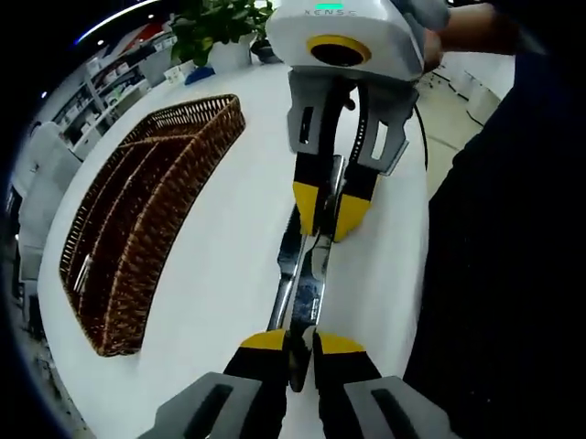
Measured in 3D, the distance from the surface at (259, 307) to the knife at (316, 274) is 5.3 cm.
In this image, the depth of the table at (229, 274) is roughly 15.5 cm.
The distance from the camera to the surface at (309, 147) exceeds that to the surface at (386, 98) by 3.8 cm.
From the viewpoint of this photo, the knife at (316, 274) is 15.3 cm away.
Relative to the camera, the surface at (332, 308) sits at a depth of 14.2 cm.
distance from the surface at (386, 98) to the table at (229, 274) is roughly 17.8 cm
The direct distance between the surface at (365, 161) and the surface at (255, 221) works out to 11.0 cm.
